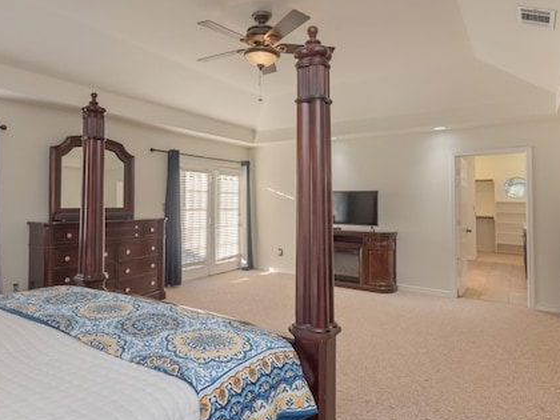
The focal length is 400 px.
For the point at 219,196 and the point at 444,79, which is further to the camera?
the point at 219,196

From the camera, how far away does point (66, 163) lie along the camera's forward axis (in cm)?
451

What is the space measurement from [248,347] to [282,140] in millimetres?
5433

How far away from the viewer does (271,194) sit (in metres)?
7.33

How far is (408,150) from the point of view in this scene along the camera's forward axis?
19.5 ft

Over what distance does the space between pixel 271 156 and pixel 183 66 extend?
2.92m

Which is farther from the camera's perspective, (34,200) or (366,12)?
(34,200)

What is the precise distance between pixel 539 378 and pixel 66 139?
5.04 m

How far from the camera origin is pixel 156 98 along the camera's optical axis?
500 cm

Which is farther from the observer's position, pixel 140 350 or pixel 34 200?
pixel 34 200

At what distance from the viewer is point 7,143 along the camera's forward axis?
405 cm

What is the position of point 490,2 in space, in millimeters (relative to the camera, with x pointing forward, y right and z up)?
(2959, 1485, 1487)

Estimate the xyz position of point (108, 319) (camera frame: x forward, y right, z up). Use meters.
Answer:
(1.91, -0.84, -0.53)

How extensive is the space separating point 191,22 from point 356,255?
13.2 ft

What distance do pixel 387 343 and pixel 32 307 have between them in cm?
296

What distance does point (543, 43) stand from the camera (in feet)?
11.3

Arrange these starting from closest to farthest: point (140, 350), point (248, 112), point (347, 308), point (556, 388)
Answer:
1. point (140, 350)
2. point (556, 388)
3. point (347, 308)
4. point (248, 112)

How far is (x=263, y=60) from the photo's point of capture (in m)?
3.17

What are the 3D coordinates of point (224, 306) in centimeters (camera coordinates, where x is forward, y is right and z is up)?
(492, -69, -117)

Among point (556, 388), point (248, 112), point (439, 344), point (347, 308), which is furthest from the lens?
point (248, 112)

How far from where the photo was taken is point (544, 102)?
4.78 metres

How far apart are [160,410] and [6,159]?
156 inches

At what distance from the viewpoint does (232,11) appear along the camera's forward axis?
10.7 ft
